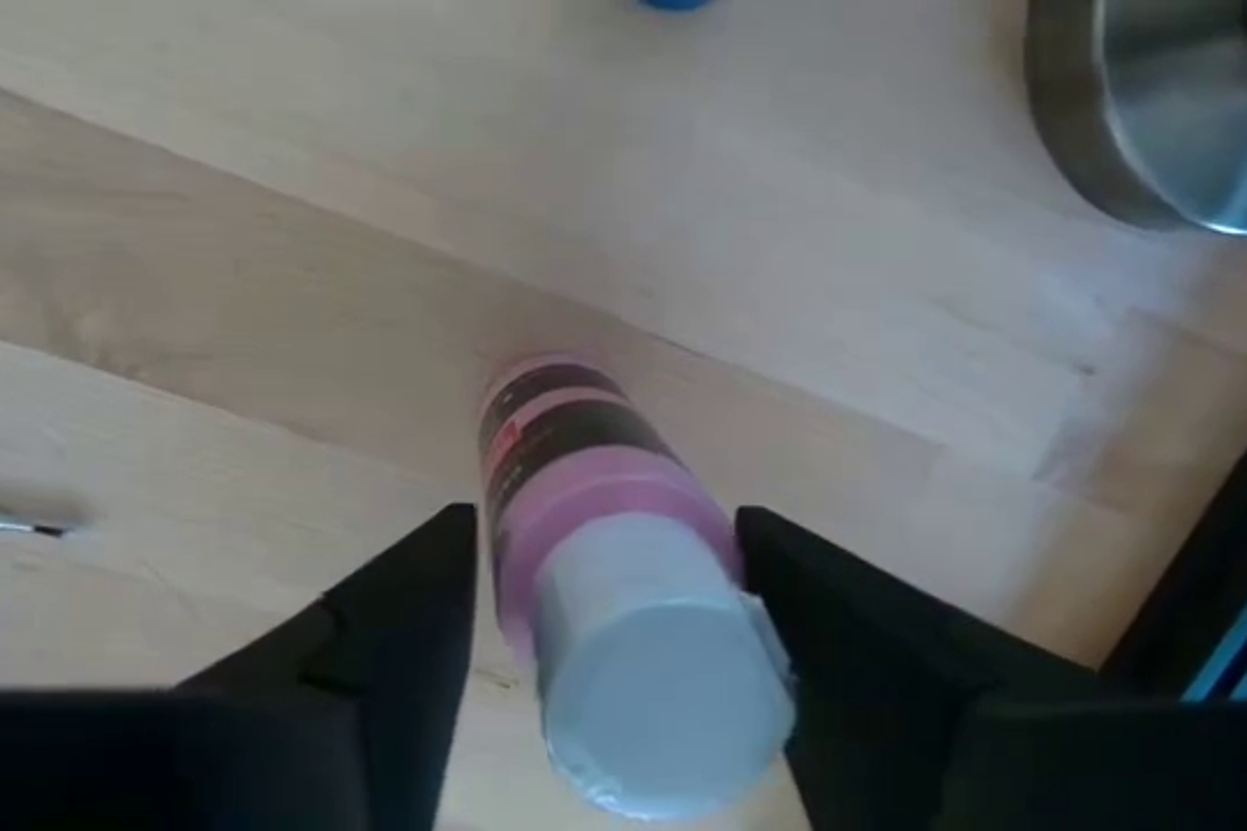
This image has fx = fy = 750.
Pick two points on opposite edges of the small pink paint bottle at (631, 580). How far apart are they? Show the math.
Physical span ≈ 3.0 cm
Edge pixels: (502, 630), (735, 541)
Span in pixels = √((735 − 502)² + (630 − 541)²) = 249 px
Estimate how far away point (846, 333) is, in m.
0.170
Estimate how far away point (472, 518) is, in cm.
10.1
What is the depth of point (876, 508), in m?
0.184
